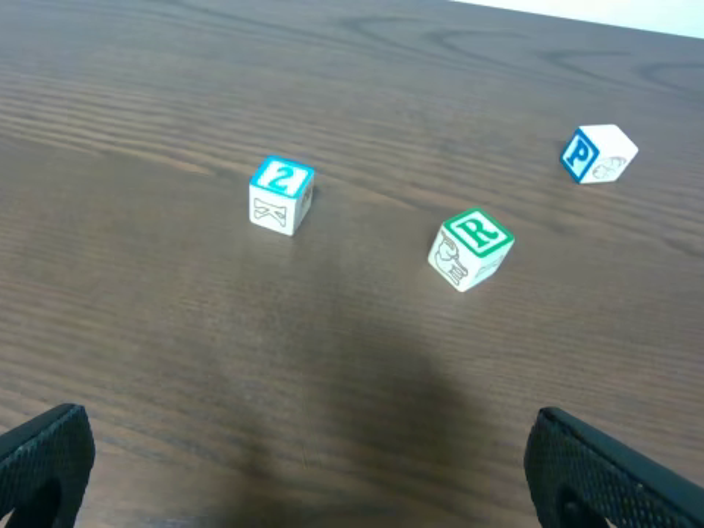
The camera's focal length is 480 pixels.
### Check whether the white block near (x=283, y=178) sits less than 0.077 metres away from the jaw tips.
No

